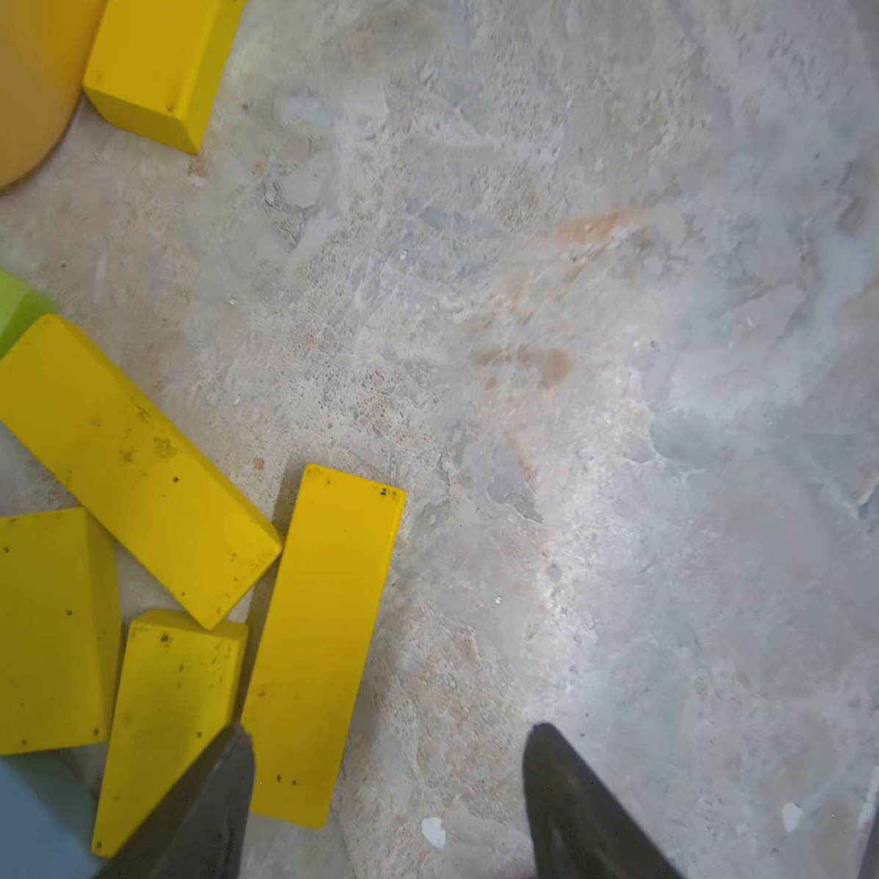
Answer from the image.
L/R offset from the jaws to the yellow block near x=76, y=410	left 81 mm
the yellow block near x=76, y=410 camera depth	127 mm
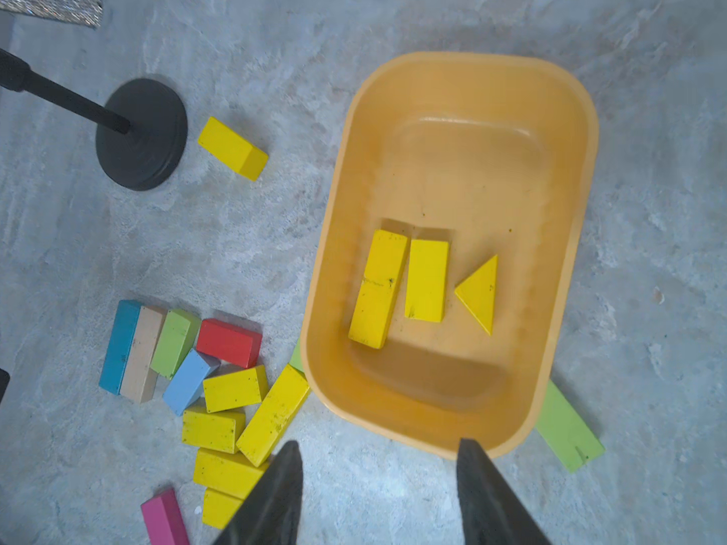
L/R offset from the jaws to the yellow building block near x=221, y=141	left 155 mm
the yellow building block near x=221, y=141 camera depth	323 mm
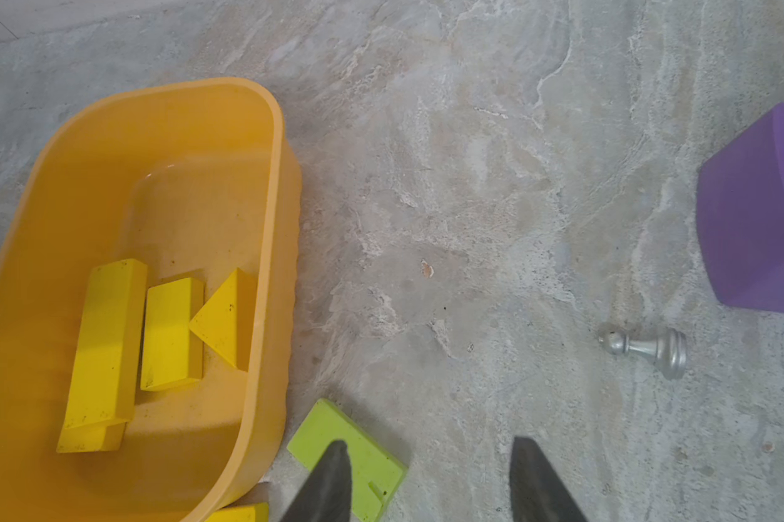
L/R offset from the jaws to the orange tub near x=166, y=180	left 209 mm
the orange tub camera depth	329 mm
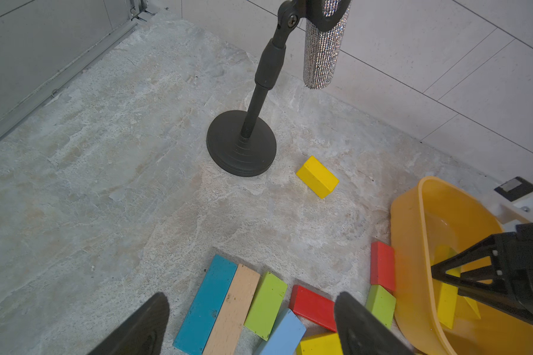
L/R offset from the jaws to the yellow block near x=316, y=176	right 96 mm
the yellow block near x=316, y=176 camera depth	296 mm
